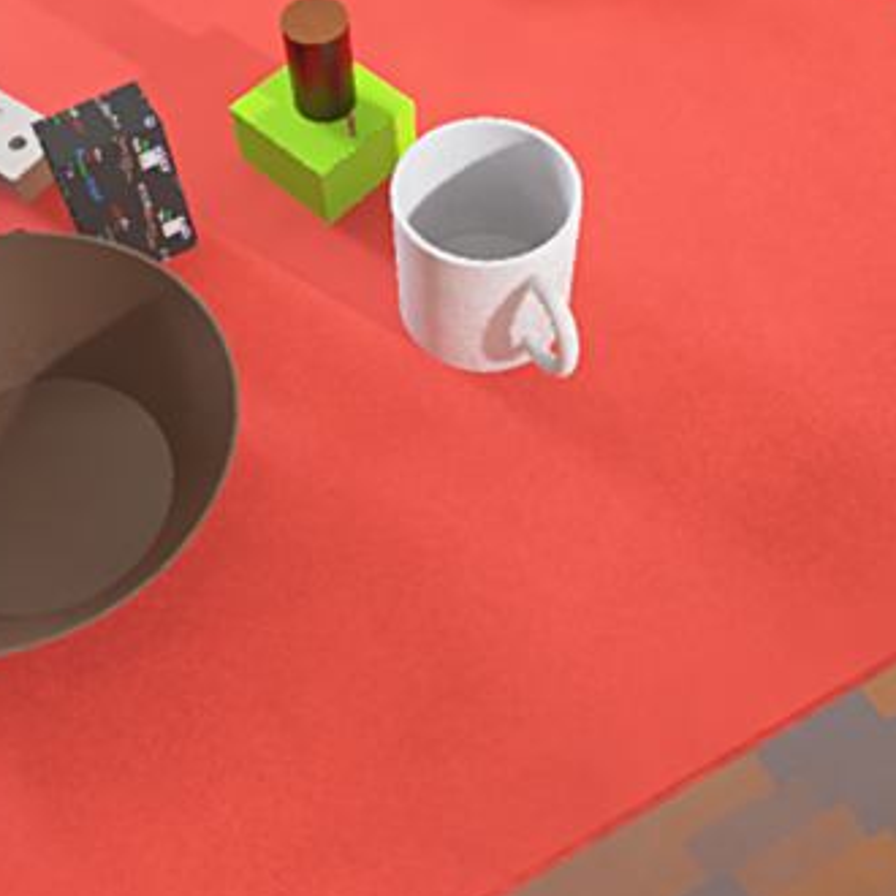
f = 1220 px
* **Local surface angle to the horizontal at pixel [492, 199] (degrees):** 90
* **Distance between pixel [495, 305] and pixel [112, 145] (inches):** 8
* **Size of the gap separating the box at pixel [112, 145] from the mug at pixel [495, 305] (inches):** 5
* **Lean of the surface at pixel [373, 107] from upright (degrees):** 89
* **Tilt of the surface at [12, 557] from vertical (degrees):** 90
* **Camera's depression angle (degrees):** 62
